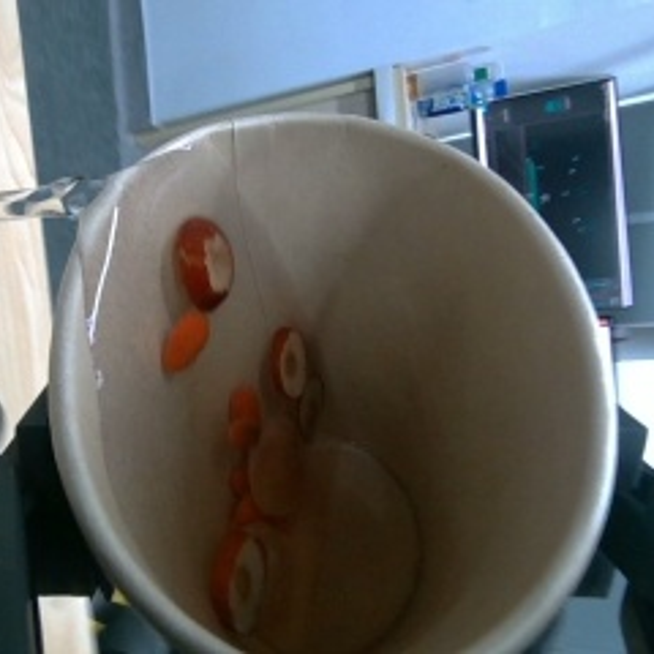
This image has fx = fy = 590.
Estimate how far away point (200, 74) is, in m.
1.549
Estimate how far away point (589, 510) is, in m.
0.070
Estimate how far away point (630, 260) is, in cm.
175.3
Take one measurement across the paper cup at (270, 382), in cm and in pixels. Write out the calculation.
True span ≈ 7.3 cm
Edge pixels: (53, 382), (606, 382)
Span in pixels = 606 - 53 = 553 px
